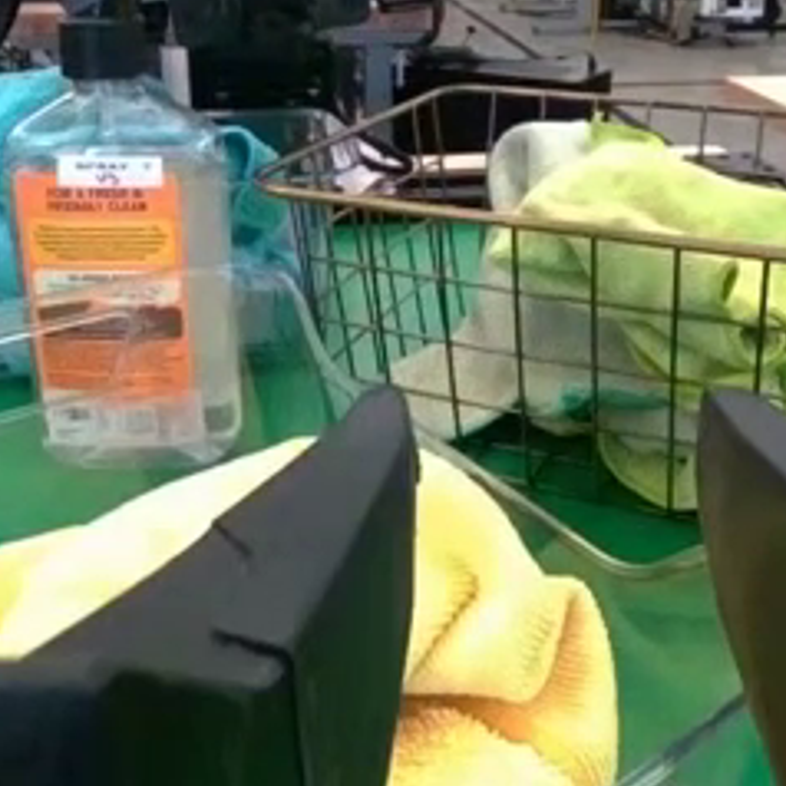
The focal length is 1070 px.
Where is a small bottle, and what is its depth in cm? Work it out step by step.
Location: (110, 156)
Endpoints: (95, 20), (158, 465)
Size in the image = sqrt((158 - 95)^2 + (465 - 20)^2) = 449 px
True size ≈ 18.2 cm
Depth = focal length * true size / size in the image = 1070 * 18.2 / 449 = 43.4 cm
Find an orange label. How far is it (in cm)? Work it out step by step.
Location: (97, 229)
Endpoints: (31, 295), (179, 282)
Size in the image = sqrt((179 - 31)^2 + (295 - 282)^2) = 149 px
True size ≈ 5.9 cm
Depth = focal length * true size / size in the image = 1070 * 5.9 / 149 = 42.4 cm
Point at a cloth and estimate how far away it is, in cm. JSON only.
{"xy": [559, 361], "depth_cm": 40.0}
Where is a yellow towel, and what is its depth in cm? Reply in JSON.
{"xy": [506, 738], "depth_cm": 22.1}
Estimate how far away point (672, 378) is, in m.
0.380
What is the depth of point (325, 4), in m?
0.521
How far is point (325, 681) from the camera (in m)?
0.065
